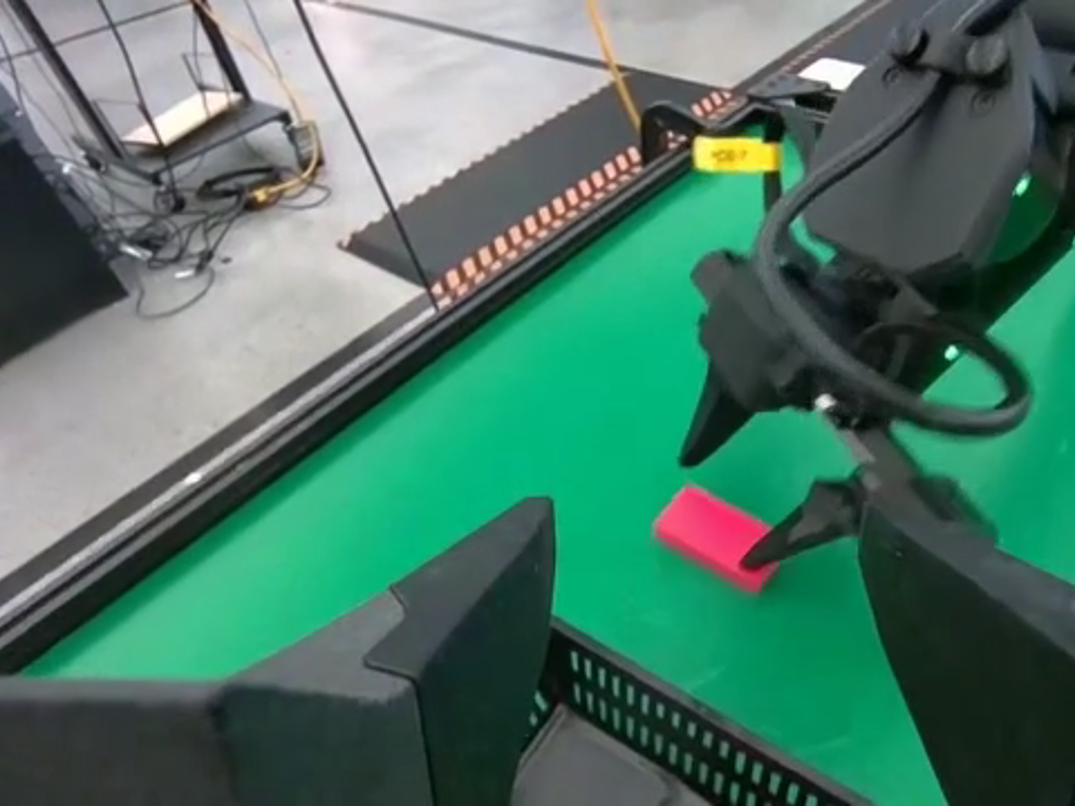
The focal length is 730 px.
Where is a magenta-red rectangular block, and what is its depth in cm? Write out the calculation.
Position in the image: (708, 529)
Opposite edges: (703, 566), (737, 508)
Size in pixels = √((737 − 703)² + (566 − 508)²) = 67 px
Physical size ≈ 3.7 cm
Depth = focal length × physical size / size in pixels = 730 × 3.7 / 67 = 40.3 cm
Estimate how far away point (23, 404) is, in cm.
202.2
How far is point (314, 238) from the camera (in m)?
2.497
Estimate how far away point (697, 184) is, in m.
0.651
